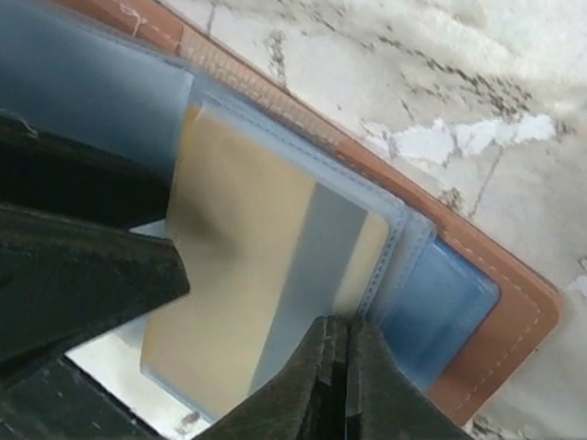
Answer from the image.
[request] Find the real distance, not the image one, between pixel column 574, row 14 and pixel column 319, row 138. Give it in centimeters. Round it. Don't use digits.
[reply] Six centimetres
[request] Quick one: depth of pixel column 225, row 35, in centimeters? Round it. Don't use digits.
[reply] Fifteen centimetres
[request] distance camera pixel column 403, row 394
Give it in centimeters. Round it. Don't use digits.
[reply] Nine centimetres
[request] What is the Euclidean distance between pixel column 170, row 251 and pixel column 11, row 120, in centimeters? Round it. Don't use digits.
[reply] Five centimetres
[request] Based on this photo, what's the distance between pixel column 225, row 35 and pixel column 403, row 394, in centimeters? Round it. Don't use digits.
[reply] Nine centimetres
[request] Of pixel column 170, row 251 and pixel column 59, row 92, which sits deeper in the scene?
[reply] Pixel column 59, row 92
[request] From where the camera is, is pixel column 574, row 14 the more distant one compared to pixel column 11, row 120? Reply YES or NO.
[reply] NO
[request] Estimate depth: pixel column 319, row 138. Give it in centimeters. Round it. Don't use digits.
[reply] Fourteen centimetres
